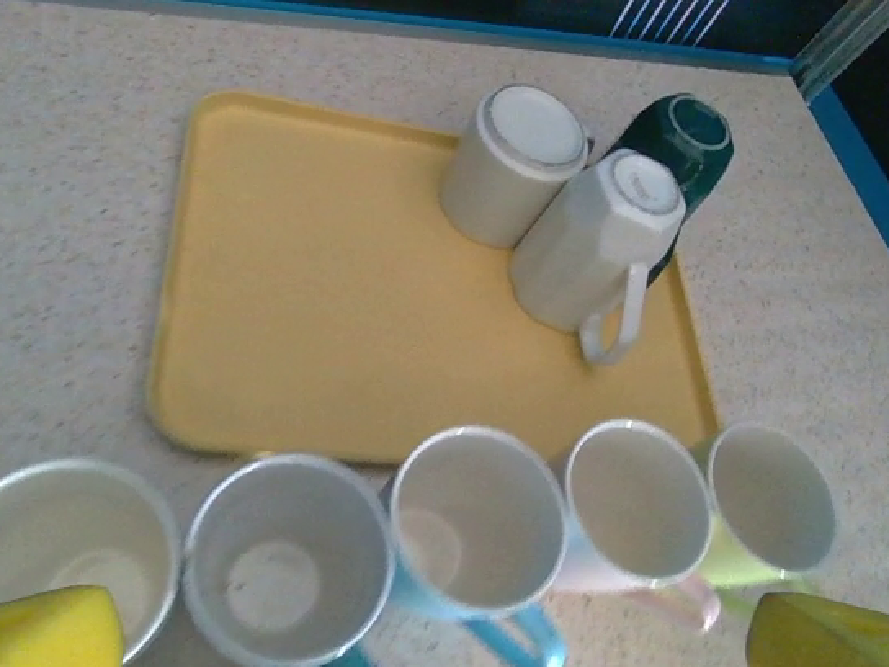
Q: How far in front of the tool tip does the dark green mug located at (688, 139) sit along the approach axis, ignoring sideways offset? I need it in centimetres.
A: 37.6 cm
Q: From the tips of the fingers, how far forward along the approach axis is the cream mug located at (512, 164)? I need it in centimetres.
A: 35.9 cm
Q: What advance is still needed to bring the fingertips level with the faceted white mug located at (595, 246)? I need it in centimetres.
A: 31.8 cm
